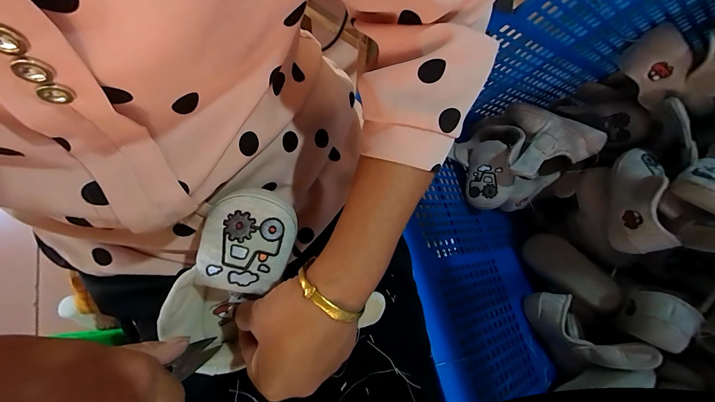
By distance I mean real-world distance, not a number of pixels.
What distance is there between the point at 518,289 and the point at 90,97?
22.22 inches

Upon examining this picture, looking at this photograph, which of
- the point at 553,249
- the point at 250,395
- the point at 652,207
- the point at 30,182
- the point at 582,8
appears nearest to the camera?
the point at 30,182

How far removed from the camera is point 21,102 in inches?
5.27

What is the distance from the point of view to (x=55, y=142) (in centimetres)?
16.2

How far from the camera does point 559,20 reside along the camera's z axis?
0.352 m

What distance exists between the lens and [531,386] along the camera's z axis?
1.405ft

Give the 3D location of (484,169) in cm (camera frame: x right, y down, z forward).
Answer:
(20.5, -5.0, 49.2)

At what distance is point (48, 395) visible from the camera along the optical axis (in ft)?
0.473

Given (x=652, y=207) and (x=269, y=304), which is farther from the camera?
(x=652, y=207)

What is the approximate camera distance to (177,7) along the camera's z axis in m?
0.123

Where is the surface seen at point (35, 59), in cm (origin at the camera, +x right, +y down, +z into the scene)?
(-12.9, -5.7, 12.2)

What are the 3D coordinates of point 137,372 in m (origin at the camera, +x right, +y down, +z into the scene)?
(-0.126, 0.098, 0.174)

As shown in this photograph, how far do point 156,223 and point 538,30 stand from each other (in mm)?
439

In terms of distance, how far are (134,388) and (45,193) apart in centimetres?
11.9

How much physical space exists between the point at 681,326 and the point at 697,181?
17.6 cm

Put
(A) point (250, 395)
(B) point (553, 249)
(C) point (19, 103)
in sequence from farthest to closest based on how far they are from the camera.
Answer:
(B) point (553, 249), (A) point (250, 395), (C) point (19, 103)

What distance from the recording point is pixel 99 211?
0.592ft

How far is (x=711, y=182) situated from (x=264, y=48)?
50.1 cm

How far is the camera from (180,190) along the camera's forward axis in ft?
0.643

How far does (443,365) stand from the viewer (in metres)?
0.346

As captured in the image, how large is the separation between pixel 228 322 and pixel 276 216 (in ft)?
0.382

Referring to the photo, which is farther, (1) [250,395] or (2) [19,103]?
(1) [250,395]

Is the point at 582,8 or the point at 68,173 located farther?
the point at 582,8
